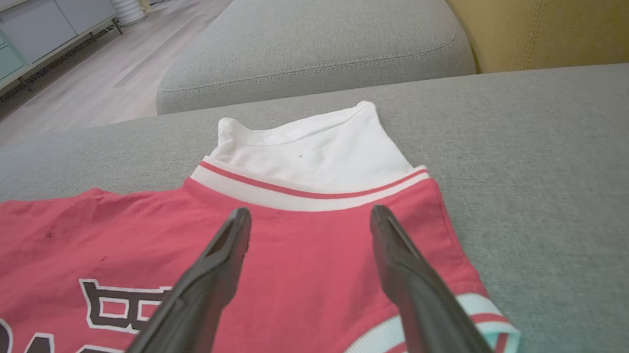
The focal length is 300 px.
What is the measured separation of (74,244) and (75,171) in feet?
0.438

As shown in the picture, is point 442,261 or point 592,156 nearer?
point 442,261

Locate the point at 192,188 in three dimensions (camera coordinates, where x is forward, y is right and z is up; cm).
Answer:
(19.7, -8.3, -0.8)

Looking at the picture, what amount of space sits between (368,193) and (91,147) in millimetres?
328

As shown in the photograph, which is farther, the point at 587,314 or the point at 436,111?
the point at 436,111

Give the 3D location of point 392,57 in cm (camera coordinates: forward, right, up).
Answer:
(44.1, 11.4, 17.2)

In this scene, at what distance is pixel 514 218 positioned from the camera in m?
0.152

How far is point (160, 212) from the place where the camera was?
0.193m

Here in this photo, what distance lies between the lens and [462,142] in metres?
0.203

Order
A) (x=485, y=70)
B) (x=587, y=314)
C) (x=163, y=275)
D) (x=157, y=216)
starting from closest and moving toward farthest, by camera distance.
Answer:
1. (x=587, y=314)
2. (x=163, y=275)
3. (x=157, y=216)
4. (x=485, y=70)

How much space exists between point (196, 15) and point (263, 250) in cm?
289.7

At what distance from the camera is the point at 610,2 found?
0.308 m

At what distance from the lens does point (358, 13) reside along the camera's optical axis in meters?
0.516

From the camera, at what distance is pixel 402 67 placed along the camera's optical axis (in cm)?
44.1

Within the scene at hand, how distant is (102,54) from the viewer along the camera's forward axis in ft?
7.492

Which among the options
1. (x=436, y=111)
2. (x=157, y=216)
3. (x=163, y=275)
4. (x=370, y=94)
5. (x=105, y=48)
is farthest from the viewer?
(x=105, y=48)

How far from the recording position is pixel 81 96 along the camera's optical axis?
1670mm

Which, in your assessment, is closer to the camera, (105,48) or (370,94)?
(370,94)

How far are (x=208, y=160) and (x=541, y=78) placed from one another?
28.5cm

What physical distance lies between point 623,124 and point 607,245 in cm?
11.1

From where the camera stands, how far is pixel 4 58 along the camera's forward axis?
5.604 feet

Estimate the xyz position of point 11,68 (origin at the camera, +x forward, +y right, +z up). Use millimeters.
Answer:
(1743, -1890, 678)

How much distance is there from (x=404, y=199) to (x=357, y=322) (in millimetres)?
66
